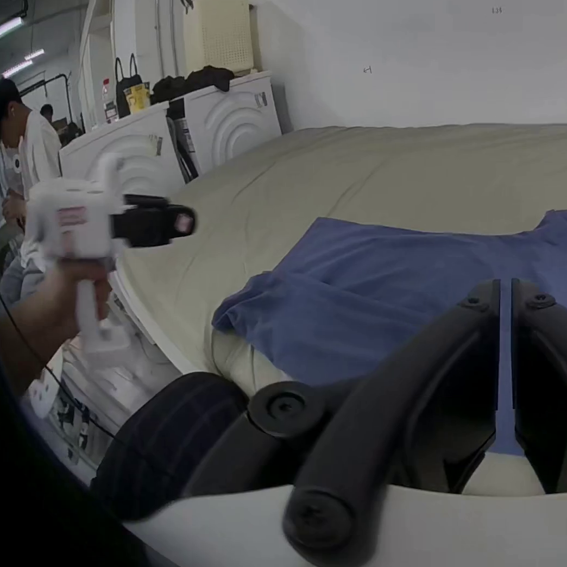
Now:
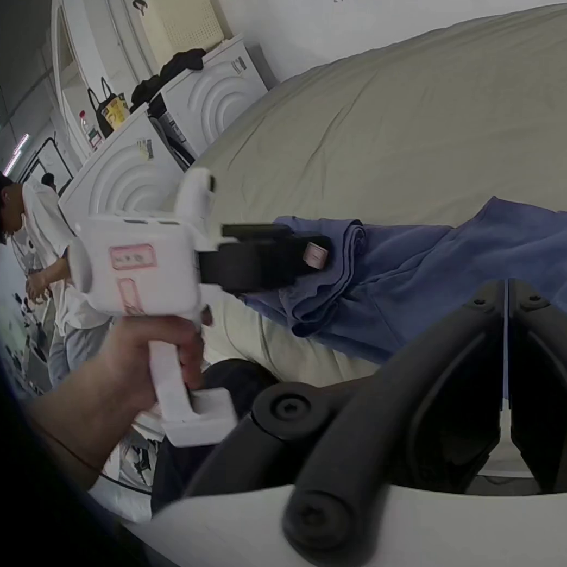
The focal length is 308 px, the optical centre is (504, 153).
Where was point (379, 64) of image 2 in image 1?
[394, 147]
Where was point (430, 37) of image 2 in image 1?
[444, 133]
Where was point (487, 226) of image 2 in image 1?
hidden
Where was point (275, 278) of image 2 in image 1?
moved
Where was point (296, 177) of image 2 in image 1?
[303, 238]
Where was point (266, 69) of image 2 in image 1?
[285, 113]
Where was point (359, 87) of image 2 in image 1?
[372, 166]
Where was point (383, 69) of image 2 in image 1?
[397, 154]
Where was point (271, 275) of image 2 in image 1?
moved
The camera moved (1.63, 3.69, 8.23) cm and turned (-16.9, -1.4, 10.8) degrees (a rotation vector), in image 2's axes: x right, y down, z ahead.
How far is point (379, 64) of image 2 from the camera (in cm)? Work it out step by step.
Same point in image 1: (394, 147)
Lens distortion: too large to triangulate
Depth ≈ 89.3 cm
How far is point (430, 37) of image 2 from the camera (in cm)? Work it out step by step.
Same point in image 1: (444, 133)
Lens distortion: too large to triangulate
Depth ≈ 98.0 cm
